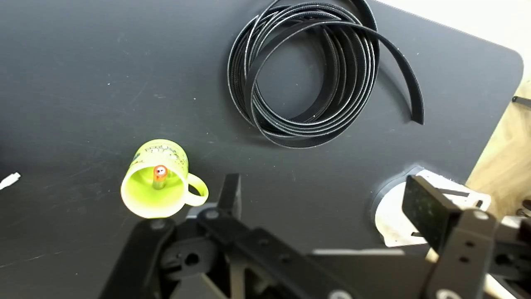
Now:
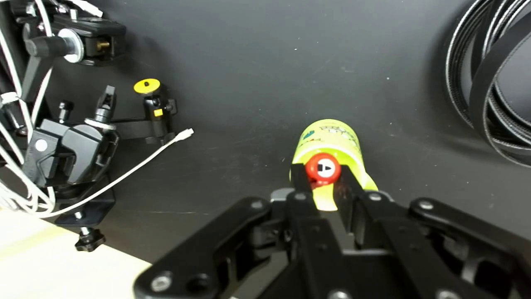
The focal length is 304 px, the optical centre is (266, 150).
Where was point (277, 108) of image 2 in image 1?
[106, 137]
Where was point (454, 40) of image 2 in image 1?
[229, 67]
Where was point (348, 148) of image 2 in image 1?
[168, 163]
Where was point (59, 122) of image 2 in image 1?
out of view
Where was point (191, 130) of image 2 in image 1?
[16, 174]
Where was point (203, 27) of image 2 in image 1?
[4, 73]
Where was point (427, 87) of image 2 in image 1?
[225, 101]
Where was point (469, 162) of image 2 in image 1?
[271, 151]
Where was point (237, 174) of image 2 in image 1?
[81, 205]
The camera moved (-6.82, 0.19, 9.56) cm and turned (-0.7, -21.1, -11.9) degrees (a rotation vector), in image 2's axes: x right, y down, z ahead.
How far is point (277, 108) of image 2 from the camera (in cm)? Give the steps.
Match in image 1: (106, 137)
Lens distortion: small
Without the rotation = (106, 137) rotated by (0.7, 21.1, 11.9) degrees = (235, 116)
Disparity in x = 235 - 277 = -42 px
Pixels from centre = 235 - 266 = -31 px
Depth = (focal length × move right - pixels from centre × move ahead) / disparity = (304 × (-6.82) - (-31) × 9.56) / (-42) = (-2073.28 - (-296.36)) / (-42) = -1776.92 / (-42) = 42.3 cm
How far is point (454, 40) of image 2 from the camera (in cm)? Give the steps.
Match in image 1: (229, 67)
Lens distortion: small
Without the rotation = (229, 67) rotated by (0.7, 21.1, 11.9) degrees = (361, 66)
Disparity in x = 361 - 454 = -93 px
Pixels from centre = 361 - 266 = 95 px
Depth = (focal length × move right - pixels from centre × move ahead) / disparity = (304 × (-6.82) - 95 × 9.56) / (-93) = (-2073.28 - 908.2) / (-93) = -2981.48 / (-93) = 32.1 cm
